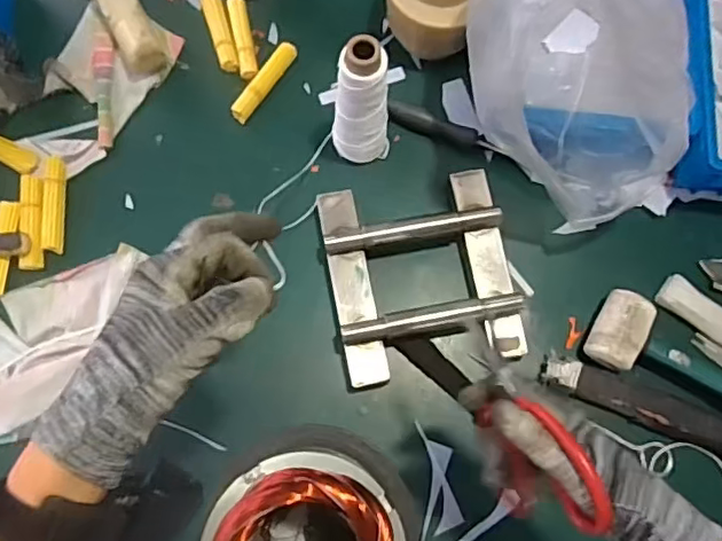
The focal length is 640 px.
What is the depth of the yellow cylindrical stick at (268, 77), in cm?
70.4
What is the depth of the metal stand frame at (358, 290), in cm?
64.2
